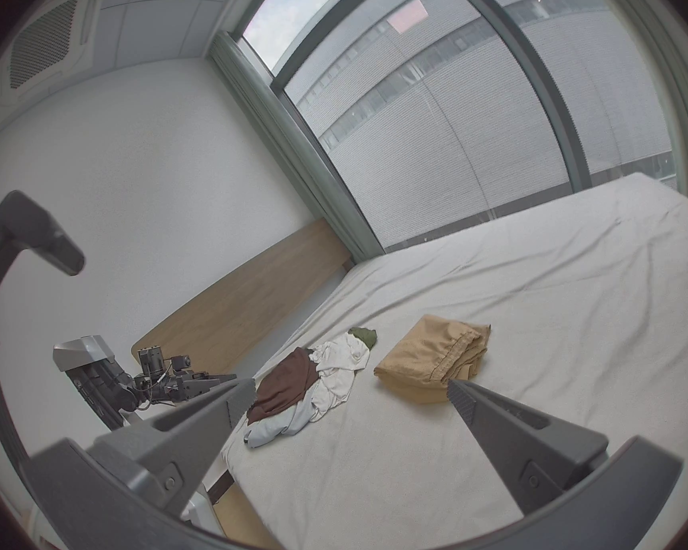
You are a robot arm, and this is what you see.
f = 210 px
1. Distance of pixel (526,265) from the lens in centimeters? Roughly is fine. Tell me briefly.
From where the picture was taken, pixel (526,265) is about 51 centimeters away.
2. Distance of pixel (330,201) from the lens in centimeters? Roughly is fine. Tell me briefly.
From where the picture was taken, pixel (330,201) is about 143 centimeters away.
3. Distance of pixel (520,314) from the lens in centimeters? Roughly is fine. Tell me briefly.
From where the picture was taken, pixel (520,314) is about 40 centimeters away.
